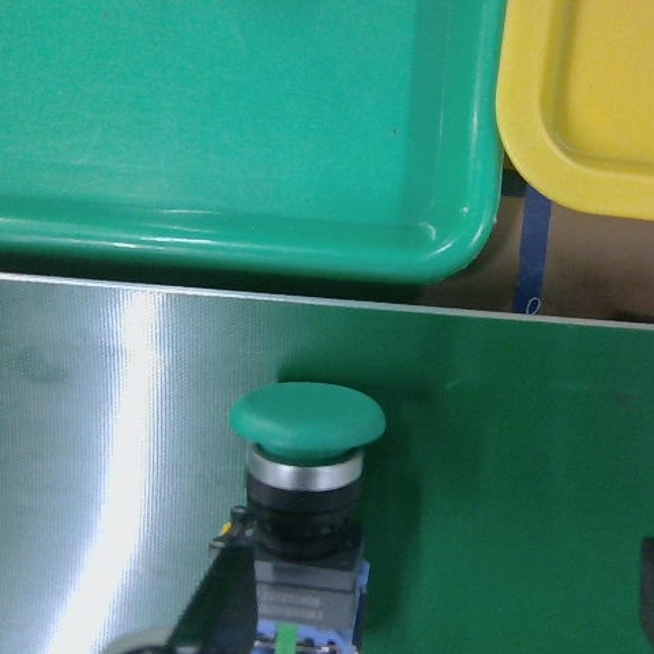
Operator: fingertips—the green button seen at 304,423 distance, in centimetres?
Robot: 4.9 cm
